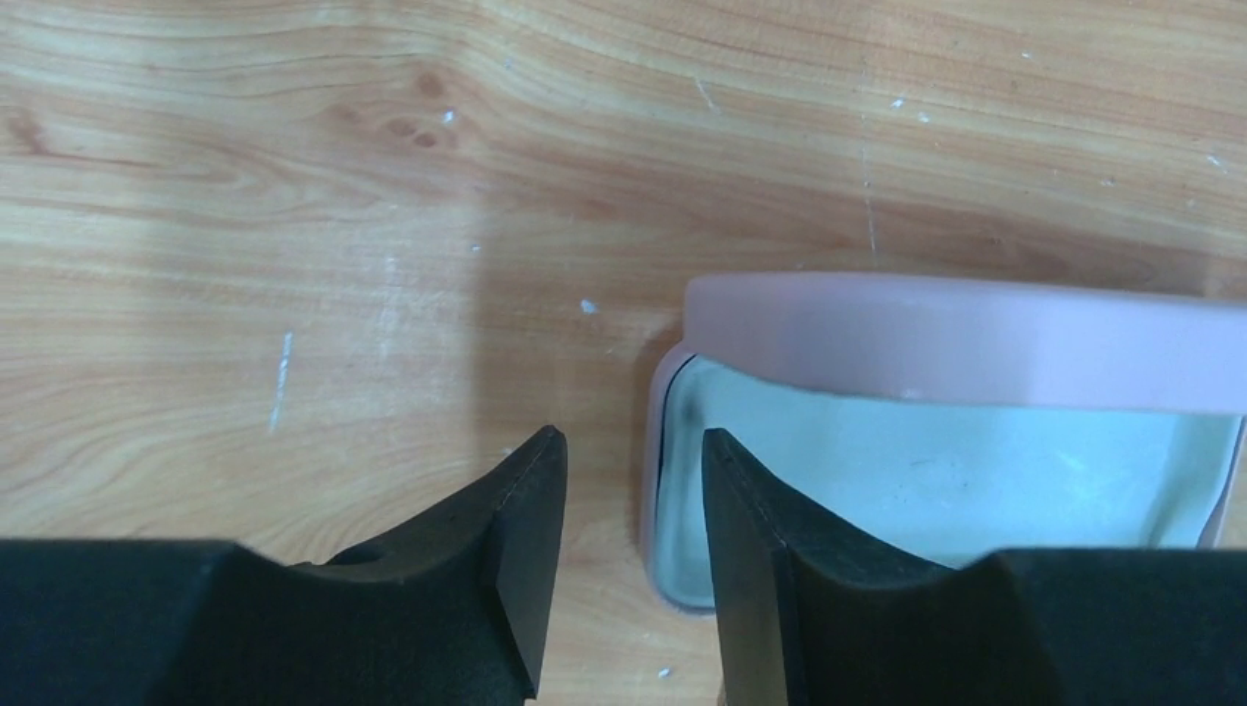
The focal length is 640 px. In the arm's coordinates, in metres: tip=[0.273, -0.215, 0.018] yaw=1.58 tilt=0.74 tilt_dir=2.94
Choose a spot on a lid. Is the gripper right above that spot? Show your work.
Lid: pixel (959, 341)
Going straight down, the gripper lands at: (626, 429)
Offset right in the picture ≈ 0.025 m
Offset up in the picture ≈ 0.032 m
Picture right, in the arm's axes = (cos(yaw), sin(yaw)) = (cos(1.58), sin(1.58)) = (-0.009, 1.000)
Picture up, in the arm's axes = (-sin(yaw), cos(yaw)) = (-1.000, -0.009)
Move = offset right × picture right + offset up × picture up = 0.025 × (-0.009, 1.000) + 0.032 × (-1.000, -0.009) = (-0.032, 0.025) m
Goal = tip + move = (0.273, -0.215) + (-0.032, 0.025) = (0.241, -0.190) m
Length of the move = √((-0.032)² + 0.025²) = 0.041 m
Lined up (within 0.02 m)? 0.041 ≥ 0.02, so no
